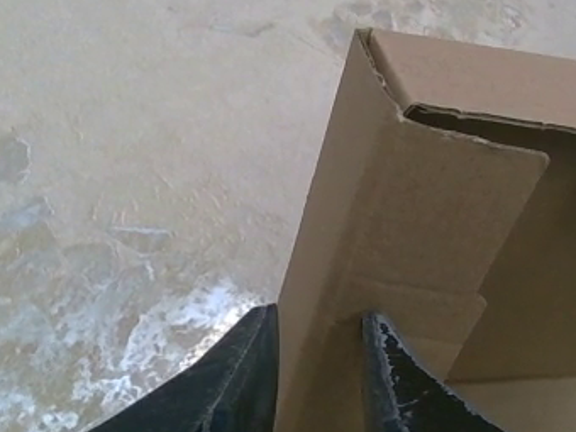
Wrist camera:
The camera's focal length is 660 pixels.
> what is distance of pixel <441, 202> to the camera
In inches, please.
5.0
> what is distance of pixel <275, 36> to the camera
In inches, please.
12.3
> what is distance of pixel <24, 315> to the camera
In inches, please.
8.4
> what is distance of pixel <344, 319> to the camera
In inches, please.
5.7
